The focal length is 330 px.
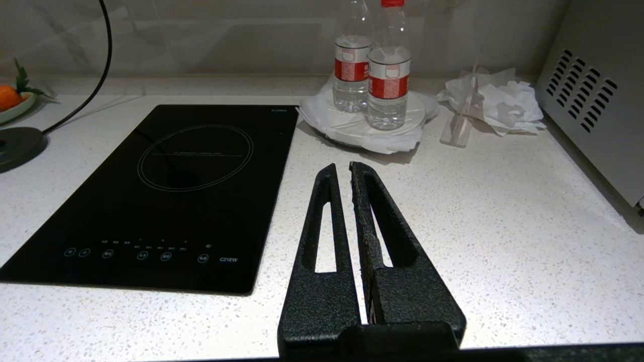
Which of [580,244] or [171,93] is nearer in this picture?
[580,244]

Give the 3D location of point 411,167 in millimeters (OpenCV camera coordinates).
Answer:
(140, -26, 518)

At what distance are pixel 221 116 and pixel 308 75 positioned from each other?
0.20 metres

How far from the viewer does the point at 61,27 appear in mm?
664

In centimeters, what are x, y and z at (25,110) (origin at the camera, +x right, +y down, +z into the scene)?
(-62.1, -15.2, 67.5)

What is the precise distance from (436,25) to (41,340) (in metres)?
0.74

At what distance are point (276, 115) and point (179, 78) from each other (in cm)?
26.1

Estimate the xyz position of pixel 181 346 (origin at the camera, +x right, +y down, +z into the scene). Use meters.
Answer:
(-0.140, 0.161, 0.319)

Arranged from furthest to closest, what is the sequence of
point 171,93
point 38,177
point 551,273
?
point 171,93 → point 38,177 → point 551,273

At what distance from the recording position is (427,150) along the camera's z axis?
1.803ft

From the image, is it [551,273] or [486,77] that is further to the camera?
[486,77]

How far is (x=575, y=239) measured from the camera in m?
0.40

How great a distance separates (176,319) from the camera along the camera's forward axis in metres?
0.34

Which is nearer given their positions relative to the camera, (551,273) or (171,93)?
(551,273)

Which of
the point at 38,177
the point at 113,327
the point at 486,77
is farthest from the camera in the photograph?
the point at 486,77

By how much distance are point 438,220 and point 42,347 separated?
45.8cm

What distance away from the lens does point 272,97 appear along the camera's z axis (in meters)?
0.70

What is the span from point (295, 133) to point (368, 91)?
0.504 ft

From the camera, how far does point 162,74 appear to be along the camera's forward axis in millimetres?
717

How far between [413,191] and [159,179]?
1.272 ft

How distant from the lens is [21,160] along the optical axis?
0.55m

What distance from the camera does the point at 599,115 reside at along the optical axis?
18.20 inches

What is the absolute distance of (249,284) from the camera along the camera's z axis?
36.2cm
